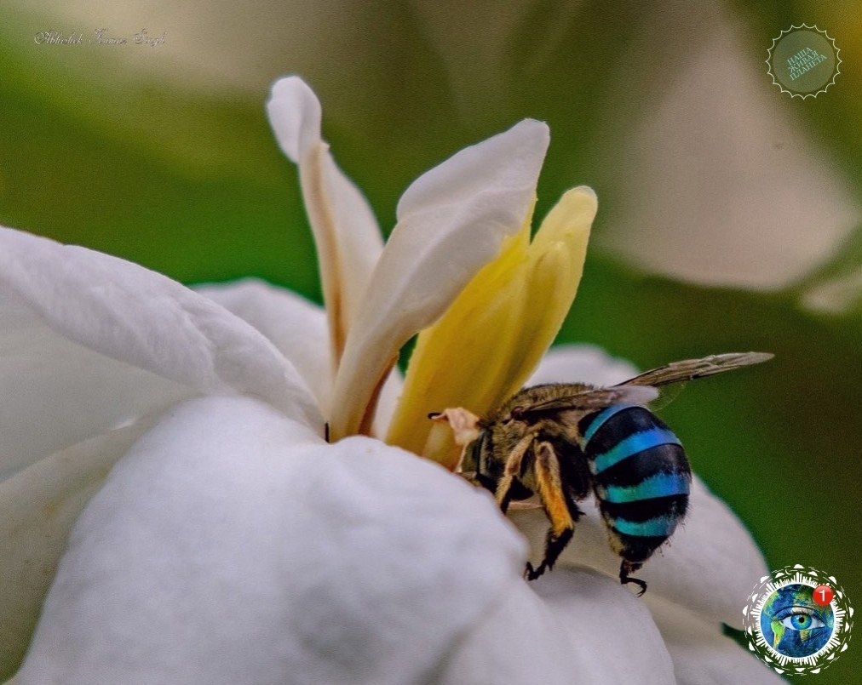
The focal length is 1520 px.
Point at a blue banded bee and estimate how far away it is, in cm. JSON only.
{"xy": [590, 459], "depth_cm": 6.1}
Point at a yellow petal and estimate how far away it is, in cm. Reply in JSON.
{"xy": [495, 327], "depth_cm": 6.6}
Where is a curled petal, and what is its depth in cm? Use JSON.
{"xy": [438, 254], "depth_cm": 6.0}
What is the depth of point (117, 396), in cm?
6.0
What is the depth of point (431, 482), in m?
0.051
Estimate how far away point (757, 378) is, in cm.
9.4
